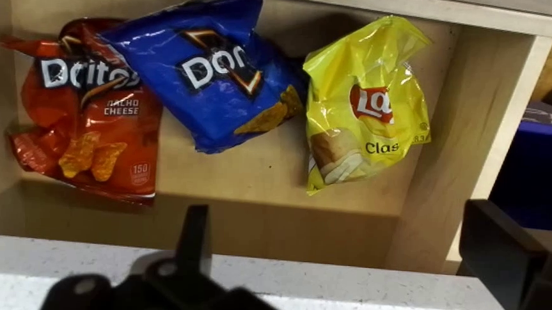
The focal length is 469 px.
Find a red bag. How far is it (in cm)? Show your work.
Pixel: (91, 123)
Edge pixels: (79, 19), (88, 192)
Size in pixels = √((88 − 79)² + (192 − 19)²) = 173 px
Physical size ≈ 13.3 cm
Depth = focal length × physical size ÷ size in pixels = 469 × 13.3 ÷ 173 = 36.1 cm
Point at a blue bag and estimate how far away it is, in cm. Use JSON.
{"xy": [218, 70], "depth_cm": 30.8}
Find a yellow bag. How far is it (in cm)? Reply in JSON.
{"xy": [369, 102], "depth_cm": 33.3}
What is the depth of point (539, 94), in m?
1.09
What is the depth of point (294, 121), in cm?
39.6
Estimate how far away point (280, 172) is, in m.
0.42
